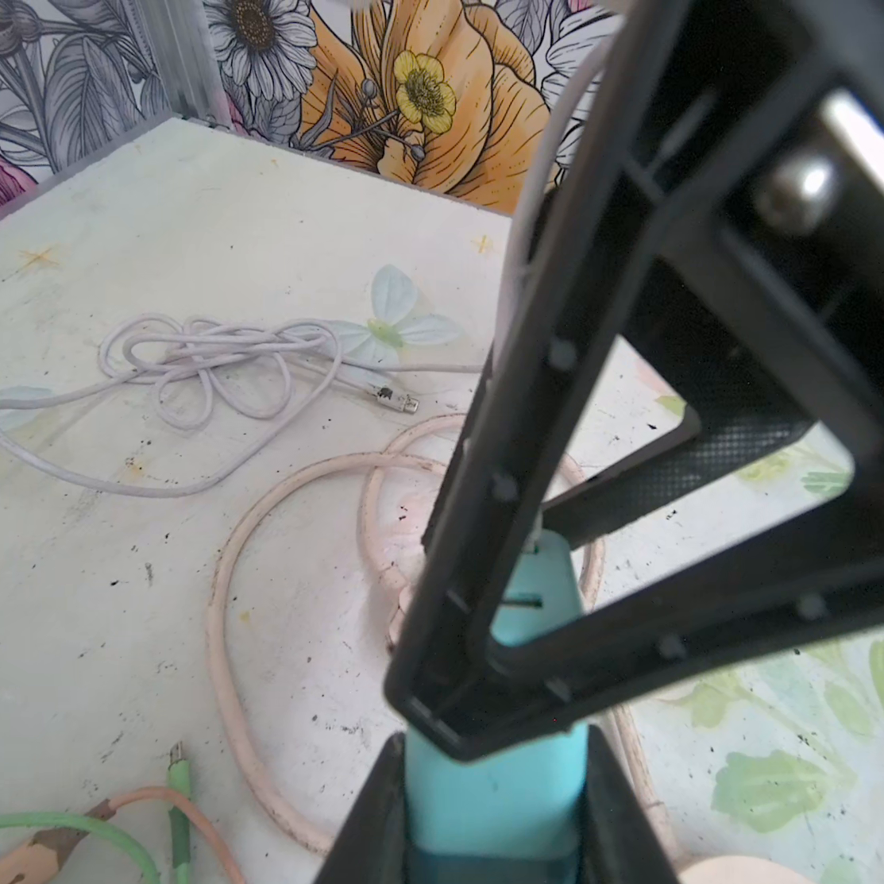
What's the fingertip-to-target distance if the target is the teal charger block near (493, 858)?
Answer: 0.017 m
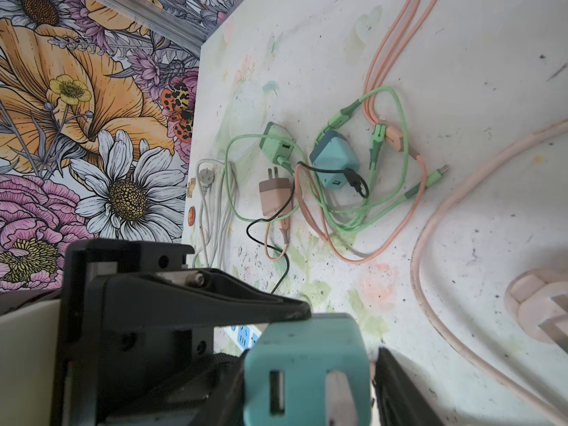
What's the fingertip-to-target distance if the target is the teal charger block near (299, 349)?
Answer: 0.024 m
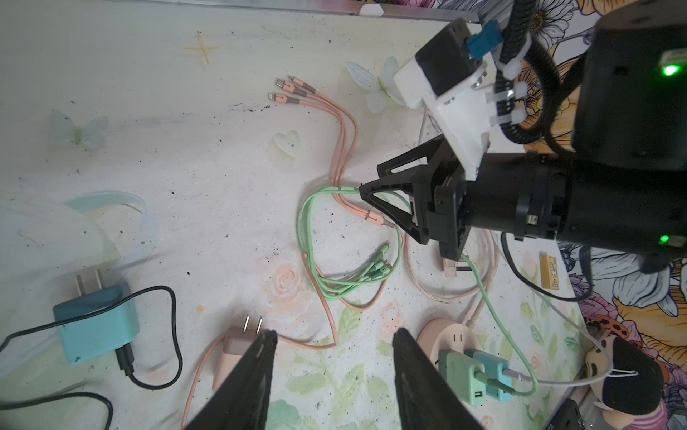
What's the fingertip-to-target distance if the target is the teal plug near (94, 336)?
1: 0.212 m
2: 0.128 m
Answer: 1: 0.212 m
